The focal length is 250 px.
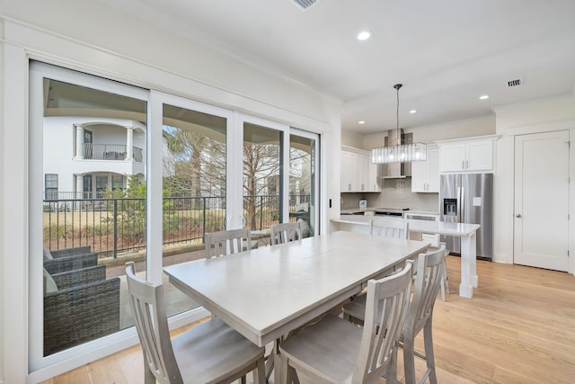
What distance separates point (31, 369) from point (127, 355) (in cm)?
55

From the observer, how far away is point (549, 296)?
10.3ft

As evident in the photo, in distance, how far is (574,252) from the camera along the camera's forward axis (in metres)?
3.91

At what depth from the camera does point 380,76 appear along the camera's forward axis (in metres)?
3.27

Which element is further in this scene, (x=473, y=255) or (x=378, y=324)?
(x=473, y=255)

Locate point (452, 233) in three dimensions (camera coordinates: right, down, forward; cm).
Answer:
(191, 48, 295)

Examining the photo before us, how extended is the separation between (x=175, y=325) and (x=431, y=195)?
5661 millimetres

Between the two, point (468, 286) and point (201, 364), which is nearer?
point (201, 364)

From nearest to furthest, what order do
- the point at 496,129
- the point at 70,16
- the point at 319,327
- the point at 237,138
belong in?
1. the point at 319,327
2. the point at 70,16
3. the point at 237,138
4. the point at 496,129

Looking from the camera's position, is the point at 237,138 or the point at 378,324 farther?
the point at 237,138

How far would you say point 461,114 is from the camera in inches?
194

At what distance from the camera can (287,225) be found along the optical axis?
8.64 ft

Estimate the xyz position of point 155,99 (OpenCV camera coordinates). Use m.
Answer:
(-1.15, -0.81, 2.21)

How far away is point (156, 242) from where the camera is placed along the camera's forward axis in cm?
224

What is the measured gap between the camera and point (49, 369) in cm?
174

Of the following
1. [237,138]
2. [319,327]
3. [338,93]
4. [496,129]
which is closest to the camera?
[319,327]

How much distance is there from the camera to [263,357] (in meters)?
1.28

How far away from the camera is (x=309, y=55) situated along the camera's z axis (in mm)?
2762

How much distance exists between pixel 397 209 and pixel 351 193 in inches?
45.0

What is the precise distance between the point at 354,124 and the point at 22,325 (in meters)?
5.67

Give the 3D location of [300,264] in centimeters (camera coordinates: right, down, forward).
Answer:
(9, 50, 174)

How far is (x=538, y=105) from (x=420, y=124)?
1893mm

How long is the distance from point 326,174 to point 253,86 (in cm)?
172
